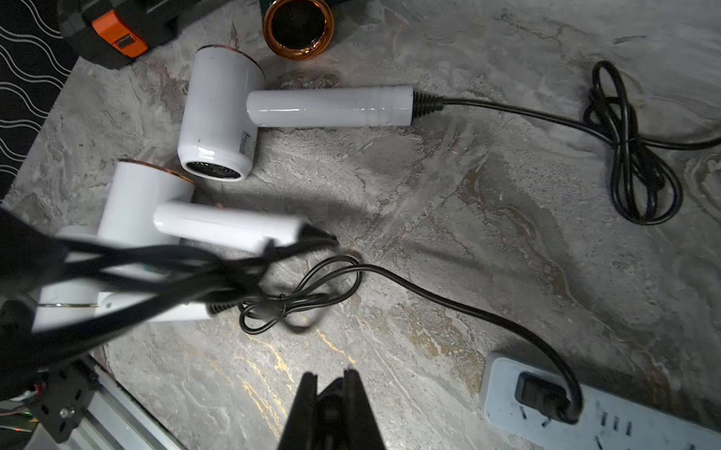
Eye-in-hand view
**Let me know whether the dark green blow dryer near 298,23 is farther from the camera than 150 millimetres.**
Yes

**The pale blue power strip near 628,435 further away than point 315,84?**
No

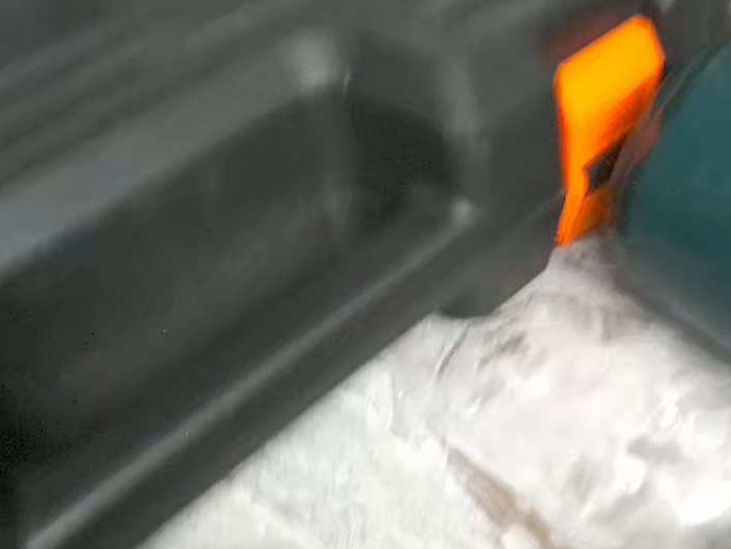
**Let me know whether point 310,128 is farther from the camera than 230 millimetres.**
No

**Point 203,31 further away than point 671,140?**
Yes

